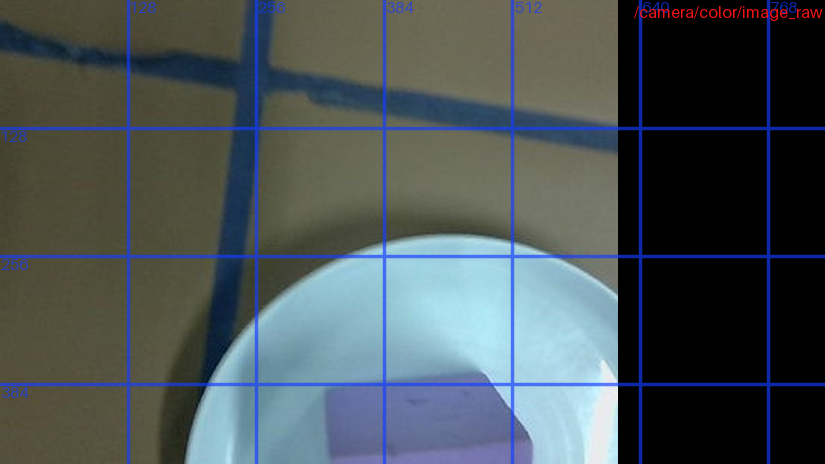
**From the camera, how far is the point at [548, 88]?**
From where the picture was taken, the point at [548, 88] is about 25 cm away.

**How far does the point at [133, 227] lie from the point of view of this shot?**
From where the picture was taken, the point at [133, 227] is about 26 cm away.

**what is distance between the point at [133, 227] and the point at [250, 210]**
In the real scene, the point at [133, 227] and the point at [250, 210] are separated by 4 cm, point to point.

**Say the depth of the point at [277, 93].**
From where the picture was taken, the point at [277, 93] is about 25 cm away.

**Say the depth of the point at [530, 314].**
In this image, the depth of the point at [530, 314] is roughly 25 cm.

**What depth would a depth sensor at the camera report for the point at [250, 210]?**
From the viewpoint of this photo, the point at [250, 210] is 26 cm away.

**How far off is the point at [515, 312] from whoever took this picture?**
From the viewpoint of this photo, the point at [515, 312] is 25 cm away.

